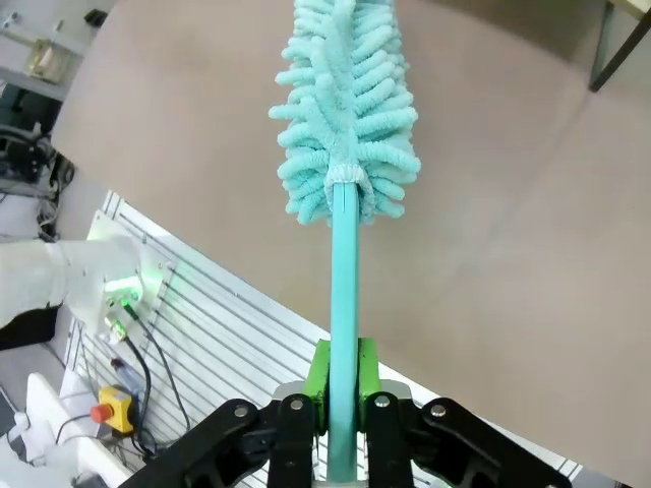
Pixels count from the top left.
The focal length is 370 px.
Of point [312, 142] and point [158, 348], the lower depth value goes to point [312, 142].
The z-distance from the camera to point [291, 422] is 3.7 inches.
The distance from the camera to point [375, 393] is 4.2 inches.
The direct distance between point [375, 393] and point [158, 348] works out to 24.7 inches.
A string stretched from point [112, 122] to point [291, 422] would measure 22.9 inches.
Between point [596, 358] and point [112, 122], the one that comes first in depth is point [596, 358].
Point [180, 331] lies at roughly 24.2 inches from the camera.
